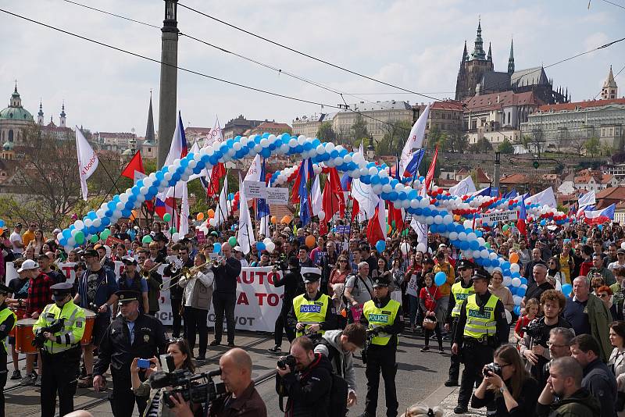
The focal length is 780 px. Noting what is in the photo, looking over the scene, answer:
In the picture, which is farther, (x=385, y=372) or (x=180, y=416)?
(x=385, y=372)

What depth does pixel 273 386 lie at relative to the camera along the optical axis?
31.3ft

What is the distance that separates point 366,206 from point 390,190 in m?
4.40

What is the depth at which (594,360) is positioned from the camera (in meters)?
5.73

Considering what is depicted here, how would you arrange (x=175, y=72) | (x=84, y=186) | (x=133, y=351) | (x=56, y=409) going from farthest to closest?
1. (x=175, y=72)
2. (x=84, y=186)
3. (x=56, y=409)
4. (x=133, y=351)

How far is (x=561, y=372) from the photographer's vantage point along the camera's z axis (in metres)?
4.92

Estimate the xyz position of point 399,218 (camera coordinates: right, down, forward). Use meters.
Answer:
(2.38, 0.27, 21.22)

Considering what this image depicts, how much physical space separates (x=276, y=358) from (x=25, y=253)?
522 centimetres

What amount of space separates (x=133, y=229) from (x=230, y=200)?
3960mm

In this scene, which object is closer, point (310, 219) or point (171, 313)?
point (171, 313)

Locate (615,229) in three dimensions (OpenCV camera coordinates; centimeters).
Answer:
(1147, 81, 2948)

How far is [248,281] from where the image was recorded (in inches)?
532

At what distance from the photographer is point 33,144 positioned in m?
51.5

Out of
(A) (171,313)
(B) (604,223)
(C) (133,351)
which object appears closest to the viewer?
(C) (133,351)

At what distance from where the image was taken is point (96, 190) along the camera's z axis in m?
62.5

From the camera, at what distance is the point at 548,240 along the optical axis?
2698 cm

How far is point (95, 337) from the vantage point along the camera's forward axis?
981 cm

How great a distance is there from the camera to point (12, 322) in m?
7.50

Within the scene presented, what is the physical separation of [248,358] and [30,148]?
50.1 meters

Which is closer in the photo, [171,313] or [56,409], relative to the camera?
[56,409]

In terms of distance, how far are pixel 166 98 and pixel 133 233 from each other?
384 cm

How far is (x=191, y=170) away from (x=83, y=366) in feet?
17.4

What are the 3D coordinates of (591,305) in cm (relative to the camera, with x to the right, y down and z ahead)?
(302, 105, 842)
